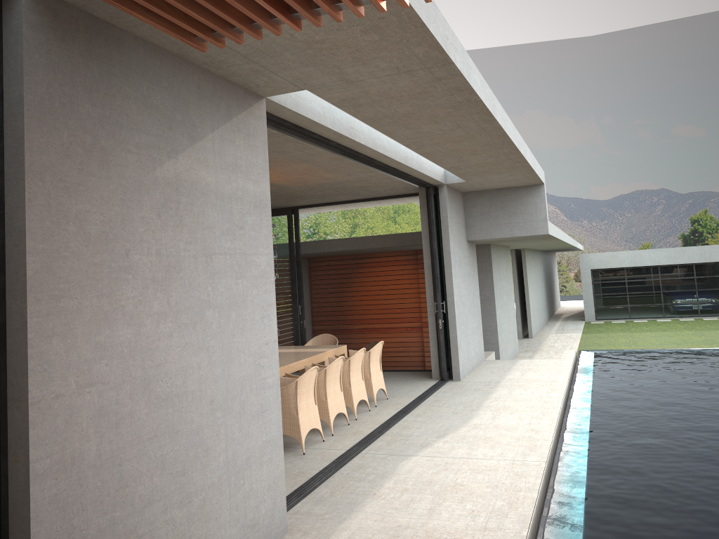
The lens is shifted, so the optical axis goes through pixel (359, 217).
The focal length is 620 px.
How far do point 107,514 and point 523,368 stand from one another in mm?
9148

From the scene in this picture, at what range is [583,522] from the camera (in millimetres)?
4416

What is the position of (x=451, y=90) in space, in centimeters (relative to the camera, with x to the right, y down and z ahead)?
(73, -102, 498)

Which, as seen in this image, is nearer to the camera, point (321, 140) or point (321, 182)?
point (321, 140)

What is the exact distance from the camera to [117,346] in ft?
10.3

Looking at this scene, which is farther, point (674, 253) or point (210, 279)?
point (674, 253)

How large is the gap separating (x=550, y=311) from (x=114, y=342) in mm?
26907

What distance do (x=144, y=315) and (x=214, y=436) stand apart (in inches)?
39.0

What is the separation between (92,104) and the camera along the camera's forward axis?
3137mm

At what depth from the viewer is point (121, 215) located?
3254 mm

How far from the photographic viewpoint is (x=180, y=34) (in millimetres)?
3078

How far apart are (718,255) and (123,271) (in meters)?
25.7

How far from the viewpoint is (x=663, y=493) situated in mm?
4850

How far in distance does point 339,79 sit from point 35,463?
3.05 meters

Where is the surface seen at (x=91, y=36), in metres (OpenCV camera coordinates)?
(-1.37, -0.92, 3.18)

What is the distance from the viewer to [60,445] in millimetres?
2768

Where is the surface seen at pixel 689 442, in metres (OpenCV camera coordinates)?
(3.26, 2.22, 6.11)

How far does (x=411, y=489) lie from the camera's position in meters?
5.28

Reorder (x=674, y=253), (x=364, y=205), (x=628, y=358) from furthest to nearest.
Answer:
1. (x=674, y=253)
2. (x=364, y=205)
3. (x=628, y=358)

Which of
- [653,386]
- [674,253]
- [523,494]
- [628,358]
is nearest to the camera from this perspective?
[523,494]

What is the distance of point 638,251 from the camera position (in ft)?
82.0

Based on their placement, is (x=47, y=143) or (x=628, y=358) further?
(x=628, y=358)

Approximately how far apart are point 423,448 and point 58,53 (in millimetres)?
5202
